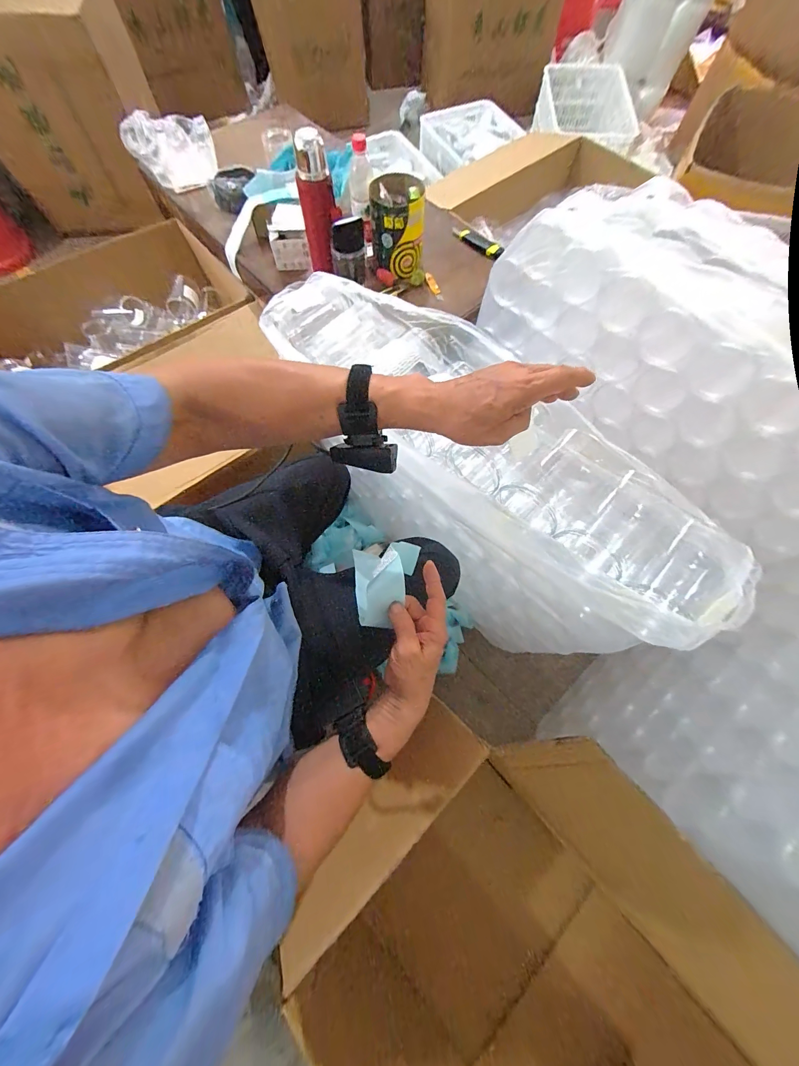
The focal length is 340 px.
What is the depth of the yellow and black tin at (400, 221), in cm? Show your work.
Edges: (397, 173), (397, 280)
Real size ≈ 27.0 cm
Size in the image = 280 - 173 = 107 px
Depth = focal length · real size / size in the image = 340 · 27.0 / 107 = 85.8 cm
